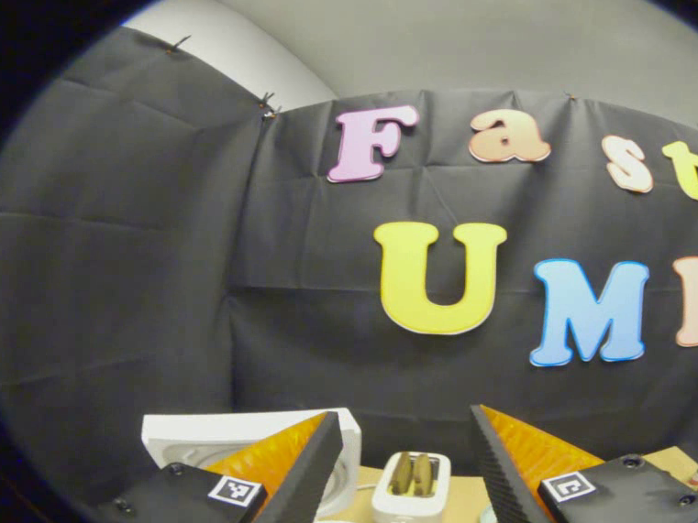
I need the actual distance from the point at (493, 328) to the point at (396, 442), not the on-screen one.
approximately 18.9 inches
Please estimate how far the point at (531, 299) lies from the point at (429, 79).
approximately 92.5 inches
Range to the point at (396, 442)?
approximately 27.4 inches
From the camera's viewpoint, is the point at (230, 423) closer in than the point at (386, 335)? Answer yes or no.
yes
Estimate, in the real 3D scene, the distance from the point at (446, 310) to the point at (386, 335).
approximately 7.1 inches
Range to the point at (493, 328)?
approximately 26.8 inches
